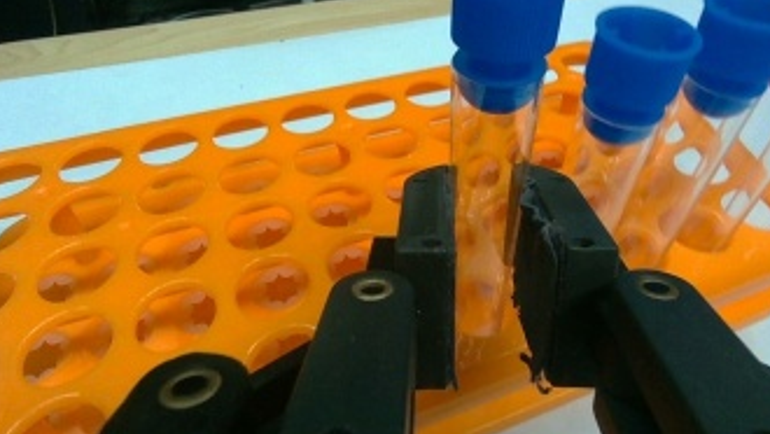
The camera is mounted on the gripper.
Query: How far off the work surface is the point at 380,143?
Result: 4.6 cm
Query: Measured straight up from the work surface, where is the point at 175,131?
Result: 4.7 cm
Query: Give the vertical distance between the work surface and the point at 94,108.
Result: 0.0 cm
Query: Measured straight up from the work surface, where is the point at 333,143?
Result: 4.7 cm
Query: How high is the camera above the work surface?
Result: 15.0 cm
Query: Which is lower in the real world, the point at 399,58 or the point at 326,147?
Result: the point at 399,58
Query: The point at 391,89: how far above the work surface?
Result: 4.8 cm
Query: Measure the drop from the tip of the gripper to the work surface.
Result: 6.8 cm
